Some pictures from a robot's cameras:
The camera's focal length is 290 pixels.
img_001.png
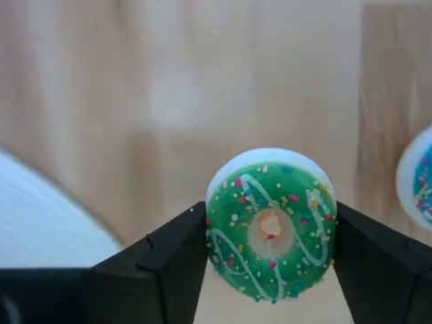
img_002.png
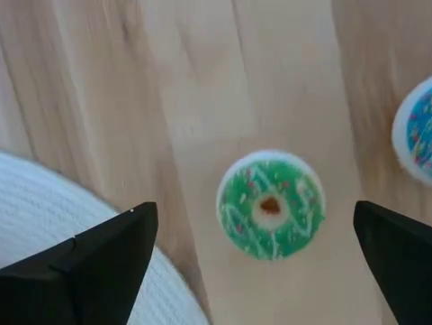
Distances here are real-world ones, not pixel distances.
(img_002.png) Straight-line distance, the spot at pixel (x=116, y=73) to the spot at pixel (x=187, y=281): 11 cm.
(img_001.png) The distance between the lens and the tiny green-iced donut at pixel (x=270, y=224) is 9 cm.
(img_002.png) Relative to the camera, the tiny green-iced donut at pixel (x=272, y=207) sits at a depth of 13 cm.
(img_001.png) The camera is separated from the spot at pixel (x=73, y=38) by 13 cm.
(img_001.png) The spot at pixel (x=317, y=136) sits 13 cm from the camera.
